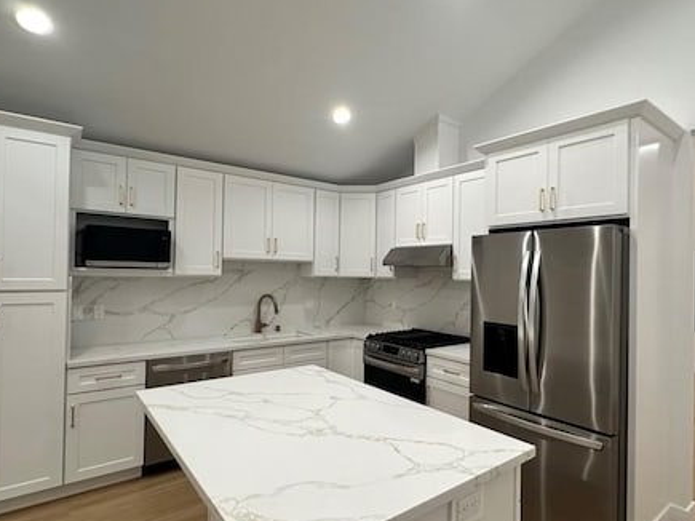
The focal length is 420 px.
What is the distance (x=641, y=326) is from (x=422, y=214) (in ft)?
6.52

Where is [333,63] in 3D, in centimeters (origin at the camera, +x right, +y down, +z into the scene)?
(-8, -138, 297)

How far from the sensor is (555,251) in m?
2.16

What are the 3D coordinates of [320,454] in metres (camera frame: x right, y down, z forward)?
(-0.08, 0.59, 1.28)

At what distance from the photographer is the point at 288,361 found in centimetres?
372

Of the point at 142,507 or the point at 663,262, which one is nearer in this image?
the point at 663,262

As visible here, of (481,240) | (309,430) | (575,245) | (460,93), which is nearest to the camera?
(309,430)

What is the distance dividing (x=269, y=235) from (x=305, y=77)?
1.43 metres

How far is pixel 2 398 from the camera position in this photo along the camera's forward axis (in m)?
2.65

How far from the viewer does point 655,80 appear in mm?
2454

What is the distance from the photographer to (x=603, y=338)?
1.96 metres

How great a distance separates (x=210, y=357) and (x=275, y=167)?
1.83 meters

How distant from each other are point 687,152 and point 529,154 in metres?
0.92

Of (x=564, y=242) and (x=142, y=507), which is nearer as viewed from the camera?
(x=564, y=242)

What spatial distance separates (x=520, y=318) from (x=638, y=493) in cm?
105

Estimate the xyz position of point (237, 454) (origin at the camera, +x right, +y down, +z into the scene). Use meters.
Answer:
(-0.33, 0.59, 1.29)

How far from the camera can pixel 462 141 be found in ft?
12.3

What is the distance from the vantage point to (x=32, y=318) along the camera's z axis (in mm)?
2737

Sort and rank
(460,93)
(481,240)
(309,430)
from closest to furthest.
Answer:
(309,430), (481,240), (460,93)

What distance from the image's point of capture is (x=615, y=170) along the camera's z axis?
2045 millimetres

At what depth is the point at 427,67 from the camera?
3126 millimetres

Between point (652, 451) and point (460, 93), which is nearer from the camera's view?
point (652, 451)

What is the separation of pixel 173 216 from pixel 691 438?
3.88 metres
